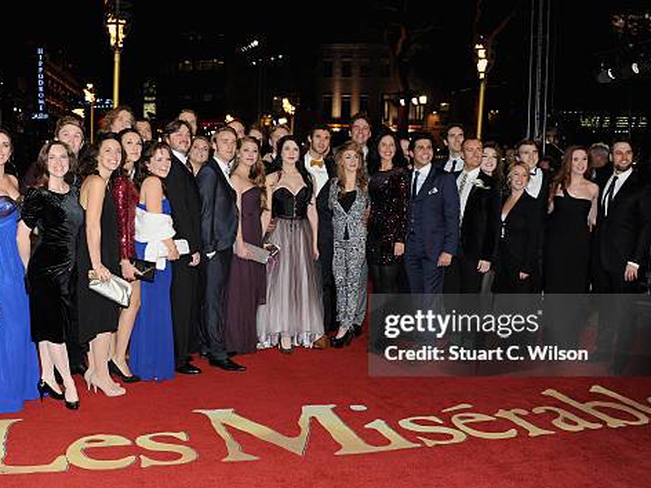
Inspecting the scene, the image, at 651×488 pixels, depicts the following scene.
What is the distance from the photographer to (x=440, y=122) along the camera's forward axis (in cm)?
6607

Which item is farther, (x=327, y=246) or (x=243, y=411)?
(x=327, y=246)

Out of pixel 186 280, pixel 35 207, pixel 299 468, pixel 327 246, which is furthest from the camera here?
pixel 327 246

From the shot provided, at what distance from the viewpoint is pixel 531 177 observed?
7.81m

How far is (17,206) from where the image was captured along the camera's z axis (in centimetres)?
569

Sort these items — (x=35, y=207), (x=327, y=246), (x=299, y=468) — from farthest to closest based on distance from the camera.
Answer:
(x=327, y=246) > (x=35, y=207) > (x=299, y=468)

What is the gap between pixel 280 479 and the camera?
4526mm

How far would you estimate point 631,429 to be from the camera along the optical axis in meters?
5.62

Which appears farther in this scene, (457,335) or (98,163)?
(457,335)

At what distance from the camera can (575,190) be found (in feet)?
25.5

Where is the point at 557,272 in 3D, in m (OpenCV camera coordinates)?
(2.17, 0.26, 7.84)

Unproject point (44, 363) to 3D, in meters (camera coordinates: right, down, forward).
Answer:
(-2.04, 0.87, 5.95)

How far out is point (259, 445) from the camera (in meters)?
5.06

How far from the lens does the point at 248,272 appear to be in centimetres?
764

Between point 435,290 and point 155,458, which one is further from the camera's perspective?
point 435,290

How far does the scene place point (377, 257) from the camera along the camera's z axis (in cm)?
808

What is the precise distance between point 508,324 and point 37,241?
172 inches

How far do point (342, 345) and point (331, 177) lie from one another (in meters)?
1.68

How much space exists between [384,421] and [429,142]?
323cm

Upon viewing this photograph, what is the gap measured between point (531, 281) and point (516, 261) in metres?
0.26

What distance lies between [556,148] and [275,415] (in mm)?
11860

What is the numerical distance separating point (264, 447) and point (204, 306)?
8.39 feet

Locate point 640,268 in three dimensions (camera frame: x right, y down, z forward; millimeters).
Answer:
(2760, 212, 7382)
